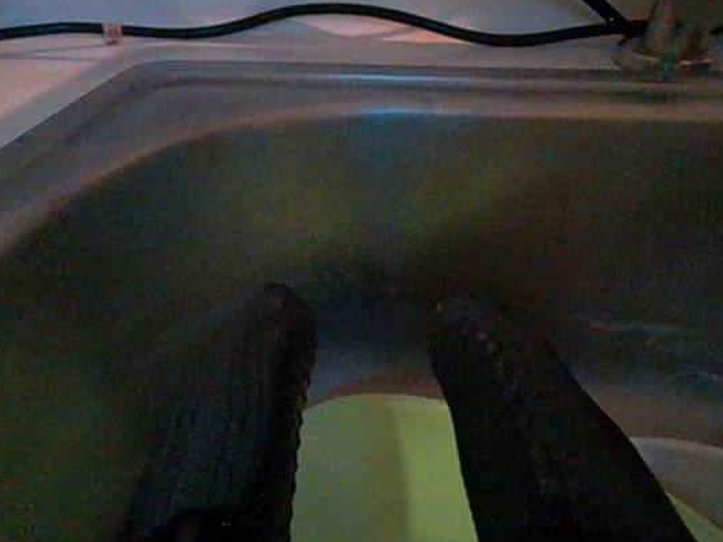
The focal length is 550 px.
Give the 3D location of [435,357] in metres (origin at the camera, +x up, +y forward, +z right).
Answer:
(-0.015, 0.095, 0.013)

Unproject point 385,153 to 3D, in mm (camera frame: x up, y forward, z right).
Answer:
(51, 240, 10)

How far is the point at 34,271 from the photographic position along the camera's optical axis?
15.7cm

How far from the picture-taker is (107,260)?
0.182 metres

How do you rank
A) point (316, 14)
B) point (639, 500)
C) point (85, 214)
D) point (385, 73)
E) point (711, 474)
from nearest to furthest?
1. point (639, 500)
2. point (85, 214)
3. point (711, 474)
4. point (385, 73)
5. point (316, 14)

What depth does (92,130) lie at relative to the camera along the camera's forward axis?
210 millimetres

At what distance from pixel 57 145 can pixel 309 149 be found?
99mm

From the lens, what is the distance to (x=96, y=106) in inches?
8.99

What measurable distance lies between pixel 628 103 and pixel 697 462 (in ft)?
0.484

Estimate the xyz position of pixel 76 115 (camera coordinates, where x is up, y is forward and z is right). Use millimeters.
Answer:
(65, 220, -119)

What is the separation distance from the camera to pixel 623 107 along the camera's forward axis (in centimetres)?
23.3

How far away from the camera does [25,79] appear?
26.4 cm

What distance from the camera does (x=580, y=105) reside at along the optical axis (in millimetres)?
235

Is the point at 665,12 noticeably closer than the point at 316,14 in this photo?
Yes

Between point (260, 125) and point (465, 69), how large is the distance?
0.100 m

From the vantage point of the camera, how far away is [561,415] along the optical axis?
6.6cm

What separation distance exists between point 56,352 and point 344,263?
0.430 ft

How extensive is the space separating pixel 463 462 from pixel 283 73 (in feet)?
0.717

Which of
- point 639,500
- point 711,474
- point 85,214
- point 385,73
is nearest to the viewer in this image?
point 639,500

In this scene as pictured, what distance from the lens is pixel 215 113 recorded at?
0.747 feet

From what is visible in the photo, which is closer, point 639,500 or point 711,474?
point 639,500

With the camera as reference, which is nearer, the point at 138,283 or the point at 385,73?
the point at 138,283

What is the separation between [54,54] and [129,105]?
0.104 metres
